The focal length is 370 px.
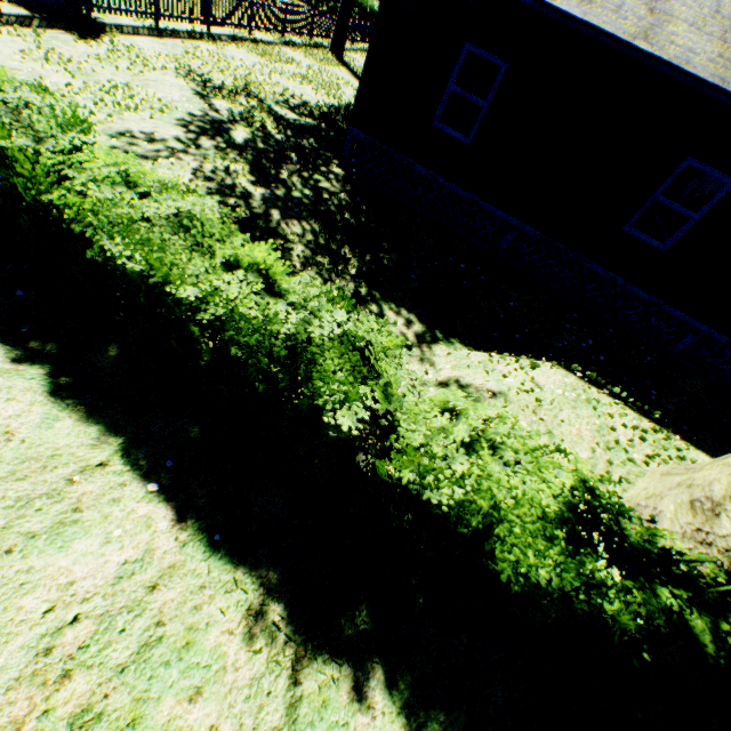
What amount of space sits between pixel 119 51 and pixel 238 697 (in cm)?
1514

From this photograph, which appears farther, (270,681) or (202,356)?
(202,356)

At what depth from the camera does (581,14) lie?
5.91 m

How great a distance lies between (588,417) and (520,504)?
12.8 feet

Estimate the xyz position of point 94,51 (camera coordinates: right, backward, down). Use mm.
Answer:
(-7387, -9953, -8538)

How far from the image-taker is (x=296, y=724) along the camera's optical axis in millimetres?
2840

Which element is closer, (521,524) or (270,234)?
(521,524)

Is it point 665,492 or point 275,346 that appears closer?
point 275,346

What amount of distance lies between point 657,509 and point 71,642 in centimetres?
579

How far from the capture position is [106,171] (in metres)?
3.86

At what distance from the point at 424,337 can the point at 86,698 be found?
577 cm

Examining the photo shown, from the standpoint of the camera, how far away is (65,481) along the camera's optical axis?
10.9 ft

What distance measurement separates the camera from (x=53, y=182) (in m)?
3.68

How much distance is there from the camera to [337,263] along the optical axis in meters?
7.23

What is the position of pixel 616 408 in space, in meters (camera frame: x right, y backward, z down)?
(4.32, -6.30, 0.74)

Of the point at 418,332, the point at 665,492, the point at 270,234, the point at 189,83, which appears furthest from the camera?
the point at 189,83

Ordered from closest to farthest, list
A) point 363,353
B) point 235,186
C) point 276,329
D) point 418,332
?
point 276,329, point 363,353, point 418,332, point 235,186

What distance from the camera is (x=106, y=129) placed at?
763 cm

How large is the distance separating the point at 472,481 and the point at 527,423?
117 inches

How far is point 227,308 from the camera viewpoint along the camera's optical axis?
313cm

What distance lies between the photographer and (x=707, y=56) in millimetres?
5992

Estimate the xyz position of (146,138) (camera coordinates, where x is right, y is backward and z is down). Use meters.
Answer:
(-4.74, -7.92, -4.91)

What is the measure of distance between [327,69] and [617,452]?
2027 centimetres
